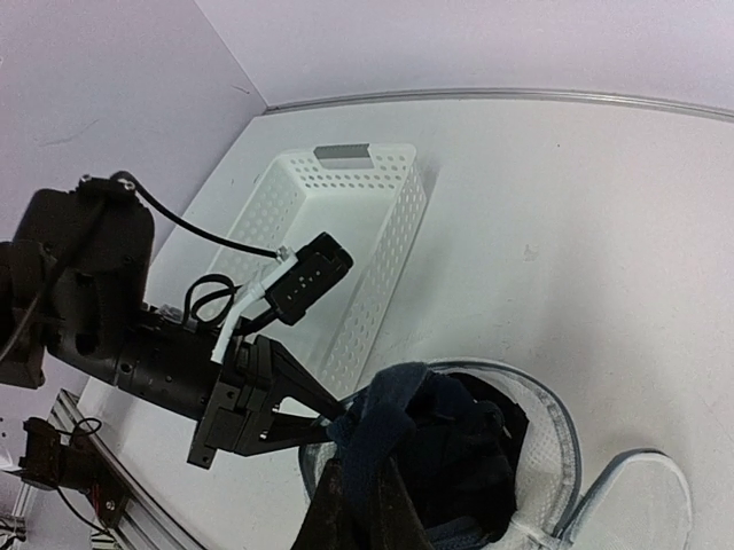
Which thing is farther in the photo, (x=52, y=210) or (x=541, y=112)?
(x=541, y=112)

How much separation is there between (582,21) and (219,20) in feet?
2.19

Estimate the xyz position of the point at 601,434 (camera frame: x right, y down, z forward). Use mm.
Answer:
(202, 132, 268)

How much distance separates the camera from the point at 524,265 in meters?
0.38

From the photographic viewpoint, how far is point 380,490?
0.244ft

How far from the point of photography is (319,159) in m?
0.49

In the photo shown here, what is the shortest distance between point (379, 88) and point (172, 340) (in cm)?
63.9

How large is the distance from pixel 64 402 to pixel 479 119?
83.6 cm

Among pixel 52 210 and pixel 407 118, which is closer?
pixel 52 210

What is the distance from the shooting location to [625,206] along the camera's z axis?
1.184ft

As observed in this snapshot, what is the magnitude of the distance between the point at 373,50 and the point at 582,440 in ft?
2.13

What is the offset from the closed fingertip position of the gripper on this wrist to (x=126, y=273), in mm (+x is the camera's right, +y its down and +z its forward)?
(-102, -52, 59)

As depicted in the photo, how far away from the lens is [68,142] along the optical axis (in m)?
0.50

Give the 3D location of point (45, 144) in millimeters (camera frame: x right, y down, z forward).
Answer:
(-505, -211, 471)

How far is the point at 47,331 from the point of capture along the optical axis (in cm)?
16.9

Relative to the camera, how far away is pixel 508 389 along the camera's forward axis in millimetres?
255

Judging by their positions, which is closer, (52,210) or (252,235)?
(52,210)

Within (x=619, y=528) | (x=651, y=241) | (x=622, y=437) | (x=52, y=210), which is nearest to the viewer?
(x=52, y=210)

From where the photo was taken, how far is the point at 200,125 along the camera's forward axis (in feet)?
2.36

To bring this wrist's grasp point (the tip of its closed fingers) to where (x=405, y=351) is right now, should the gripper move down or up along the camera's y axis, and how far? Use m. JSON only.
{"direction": "down", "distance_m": 0.023}

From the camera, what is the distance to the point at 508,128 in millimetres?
488

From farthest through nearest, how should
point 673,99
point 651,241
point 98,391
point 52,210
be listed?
point 98,391, point 673,99, point 651,241, point 52,210

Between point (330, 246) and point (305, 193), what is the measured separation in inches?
14.61

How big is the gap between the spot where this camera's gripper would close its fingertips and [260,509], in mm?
334

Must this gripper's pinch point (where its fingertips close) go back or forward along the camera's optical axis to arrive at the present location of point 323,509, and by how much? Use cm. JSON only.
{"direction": "back", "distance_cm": 2.6}

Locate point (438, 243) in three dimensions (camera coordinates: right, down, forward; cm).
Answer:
(8.9, -3.7, 43.7)

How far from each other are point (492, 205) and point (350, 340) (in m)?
0.23
